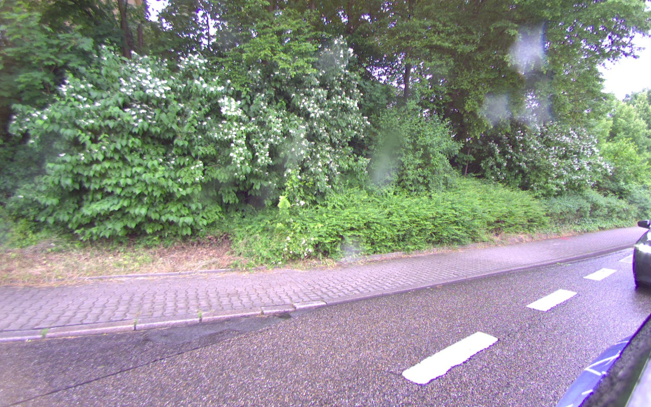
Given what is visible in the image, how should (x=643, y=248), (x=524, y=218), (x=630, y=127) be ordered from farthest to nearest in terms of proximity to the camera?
(x=630, y=127)
(x=524, y=218)
(x=643, y=248)

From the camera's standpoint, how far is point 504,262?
7.61 meters

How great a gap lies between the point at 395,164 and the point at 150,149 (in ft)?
19.5

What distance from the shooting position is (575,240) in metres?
10.9

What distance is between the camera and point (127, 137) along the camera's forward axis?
228 inches

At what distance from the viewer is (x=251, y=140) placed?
6669mm

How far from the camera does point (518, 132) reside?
12666 mm

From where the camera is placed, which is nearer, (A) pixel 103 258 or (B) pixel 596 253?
(A) pixel 103 258

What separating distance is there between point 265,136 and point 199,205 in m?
1.83

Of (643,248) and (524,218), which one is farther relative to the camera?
(524,218)

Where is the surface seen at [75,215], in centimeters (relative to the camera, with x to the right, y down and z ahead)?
(-446, 20, 606)

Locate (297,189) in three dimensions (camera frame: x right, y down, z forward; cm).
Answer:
(-59, -28, 706)

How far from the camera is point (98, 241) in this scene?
255 inches

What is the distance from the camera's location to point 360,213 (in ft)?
24.8

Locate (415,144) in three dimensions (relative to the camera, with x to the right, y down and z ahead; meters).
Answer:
(2.53, -1.58, 9.63)

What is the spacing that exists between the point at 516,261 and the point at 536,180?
645 centimetres

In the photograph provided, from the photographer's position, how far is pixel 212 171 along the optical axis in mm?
6595

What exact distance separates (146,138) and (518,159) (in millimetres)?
12406

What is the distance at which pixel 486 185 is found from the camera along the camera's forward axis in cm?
1174

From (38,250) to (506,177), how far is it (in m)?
14.3

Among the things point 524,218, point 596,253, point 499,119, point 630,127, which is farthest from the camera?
point 630,127

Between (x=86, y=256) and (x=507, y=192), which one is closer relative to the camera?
(x=86, y=256)

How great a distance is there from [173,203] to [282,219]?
209 cm
